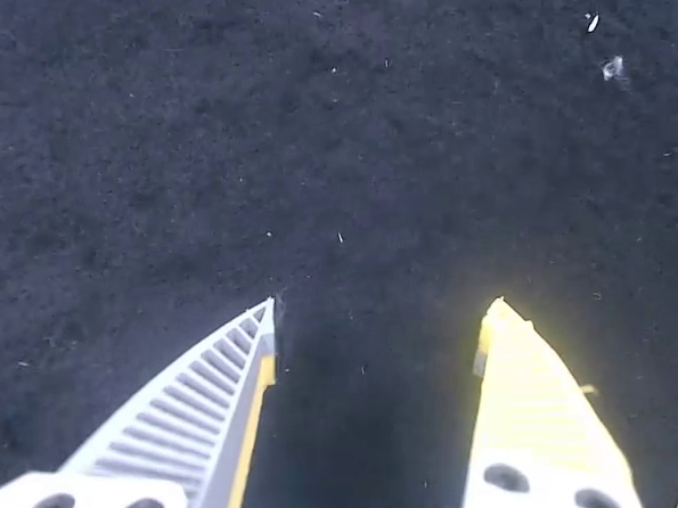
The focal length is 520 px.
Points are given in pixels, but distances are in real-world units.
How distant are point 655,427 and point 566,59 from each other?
12.5cm

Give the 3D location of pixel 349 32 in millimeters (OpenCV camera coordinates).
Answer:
(3, -68, 158)

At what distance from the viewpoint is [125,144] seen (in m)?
0.145

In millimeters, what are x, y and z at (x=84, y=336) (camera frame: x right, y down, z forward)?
(-67, 22, 138)

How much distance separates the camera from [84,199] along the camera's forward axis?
14.2cm

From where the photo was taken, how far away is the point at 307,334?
0.151 m

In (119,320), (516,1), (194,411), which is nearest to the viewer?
(194,411)

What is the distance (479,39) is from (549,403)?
12.1 centimetres

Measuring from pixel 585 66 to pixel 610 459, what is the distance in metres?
0.139

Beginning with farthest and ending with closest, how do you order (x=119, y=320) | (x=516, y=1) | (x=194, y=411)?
(x=516, y=1), (x=119, y=320), (x=194, y=411)

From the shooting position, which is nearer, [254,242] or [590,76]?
[254,242]

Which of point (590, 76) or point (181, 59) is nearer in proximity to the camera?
point (181, 59)

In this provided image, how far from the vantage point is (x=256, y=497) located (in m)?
0.146

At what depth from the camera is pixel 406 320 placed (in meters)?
0.157

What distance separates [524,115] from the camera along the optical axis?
169 mm

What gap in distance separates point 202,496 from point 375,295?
0.286 feet

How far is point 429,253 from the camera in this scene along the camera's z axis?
16.0 cm

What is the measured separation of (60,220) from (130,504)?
9.6 cm

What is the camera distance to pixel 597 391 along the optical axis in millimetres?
169

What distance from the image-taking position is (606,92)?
17.5 cm

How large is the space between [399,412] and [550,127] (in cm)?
10.4

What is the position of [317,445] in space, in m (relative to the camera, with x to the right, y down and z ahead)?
(-0.006, 0.055, 0.150)

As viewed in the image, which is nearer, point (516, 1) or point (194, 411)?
point (194, 411)
